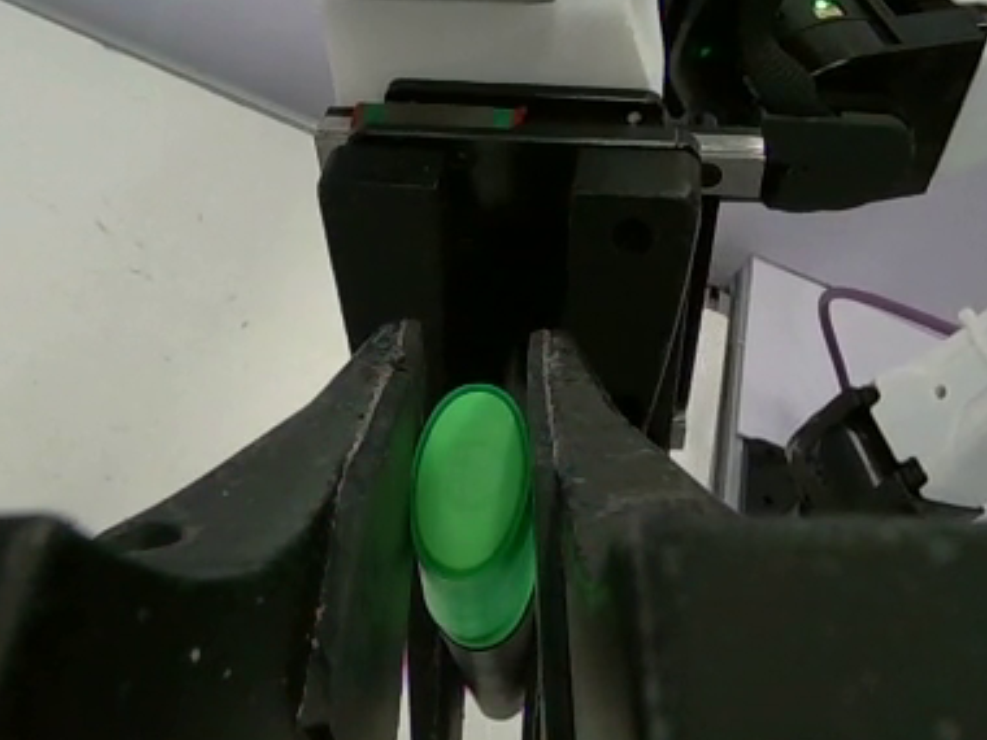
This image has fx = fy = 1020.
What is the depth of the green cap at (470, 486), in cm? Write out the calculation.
Real size ≈ 3.4 cm
Edge pixels: (466, 388), (478, 647)
Size in pixels = √((478 − 466)² + (647 − 388)²) = 259 px
Depth = focal length × real size / size in pixels = 1020 × 3.4 / 259 = 13.4 cm
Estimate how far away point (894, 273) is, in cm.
81.7
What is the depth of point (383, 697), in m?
0.091
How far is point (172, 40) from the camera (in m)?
0.811
